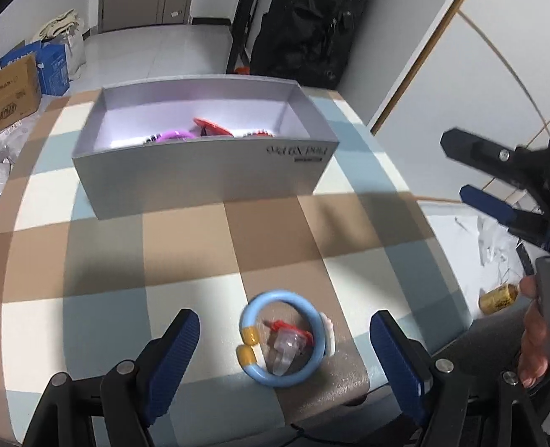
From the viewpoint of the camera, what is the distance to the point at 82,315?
12.3 cm

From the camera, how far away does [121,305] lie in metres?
0.135

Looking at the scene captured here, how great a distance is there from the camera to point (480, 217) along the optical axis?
114.5 centimetres

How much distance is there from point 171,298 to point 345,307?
0.120 m

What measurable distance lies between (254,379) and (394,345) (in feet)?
0.290

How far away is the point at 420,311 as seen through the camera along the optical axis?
0.610 feet

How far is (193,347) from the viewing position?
0.097 meters

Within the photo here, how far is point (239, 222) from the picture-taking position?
0.636ft

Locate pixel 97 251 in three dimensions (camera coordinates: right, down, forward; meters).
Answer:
(-0.125, 0.017, 0.150)

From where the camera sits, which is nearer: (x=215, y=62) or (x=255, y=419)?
(x=255, y=419)

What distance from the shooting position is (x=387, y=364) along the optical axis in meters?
0.080

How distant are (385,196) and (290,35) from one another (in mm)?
402

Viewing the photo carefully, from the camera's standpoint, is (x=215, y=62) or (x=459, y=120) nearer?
(x=459, y=120)

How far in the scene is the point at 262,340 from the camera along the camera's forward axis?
14.6cm

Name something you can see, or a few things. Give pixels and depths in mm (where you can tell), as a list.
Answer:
- grey box (204, 180): 174 mm
- red-rimmed badge (213, 126): 208 mm
- gold can (498, 298): 707 mm
- light-blue ring bracelet (282, 340)
- purple bracelet (175, 134)
- black bag (309, 17)

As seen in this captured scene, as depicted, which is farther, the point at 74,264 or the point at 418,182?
the point at 418,182

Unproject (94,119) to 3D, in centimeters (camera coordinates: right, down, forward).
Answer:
(-13.8, -8.4, 15.1)

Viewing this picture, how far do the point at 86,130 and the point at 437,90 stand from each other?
0.574 meters
